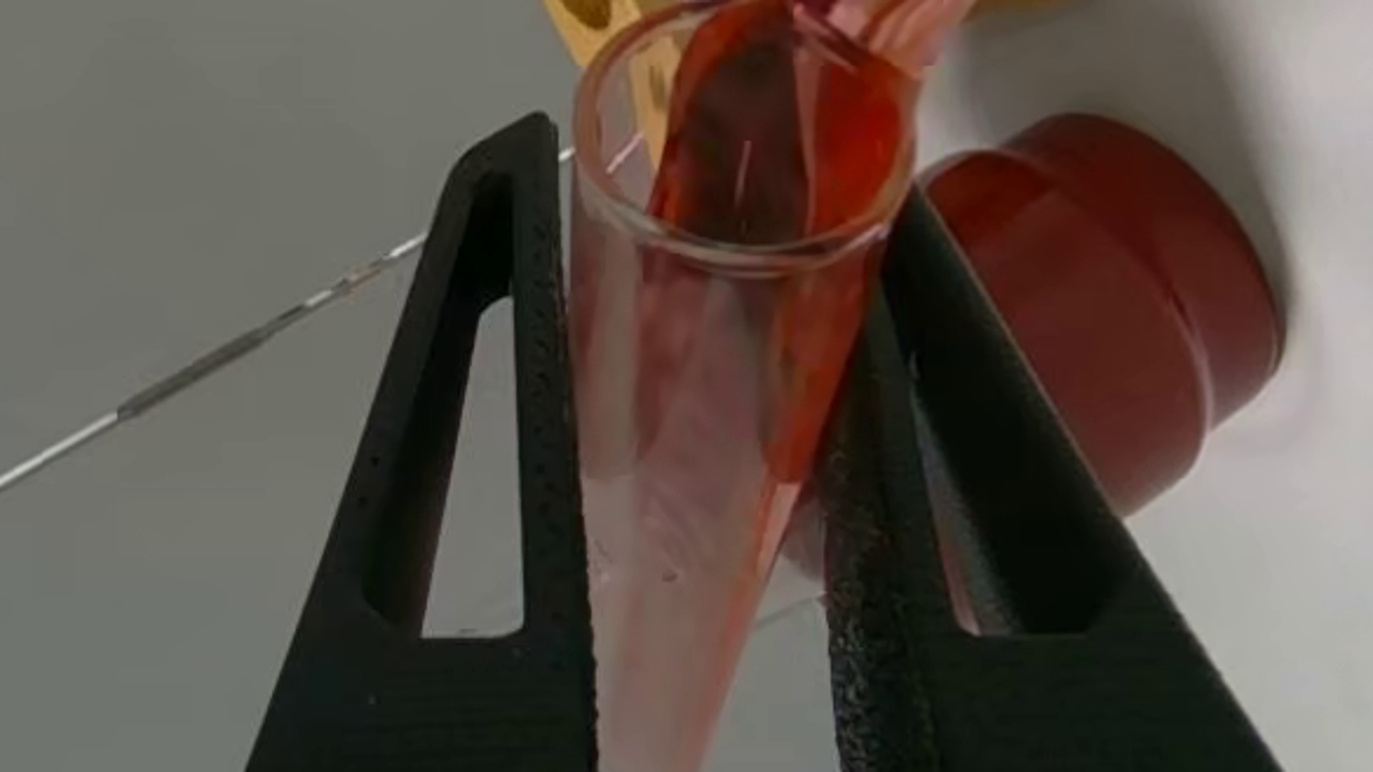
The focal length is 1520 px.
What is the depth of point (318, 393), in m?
0.45
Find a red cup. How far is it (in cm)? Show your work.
Location: (1104, 242)
Edge pixels: (1035, 126), (1211, 425)
Apparent span = √((1211 - 1035)² + (425 - 126)²) = 347 px
Physical span ≈ 6.5 cm
Depth = focal length × physical span / apparent span = 1520 × 6.5 / 347 = 28.5 cm
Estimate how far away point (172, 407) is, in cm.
44.2
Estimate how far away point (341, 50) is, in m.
0.46
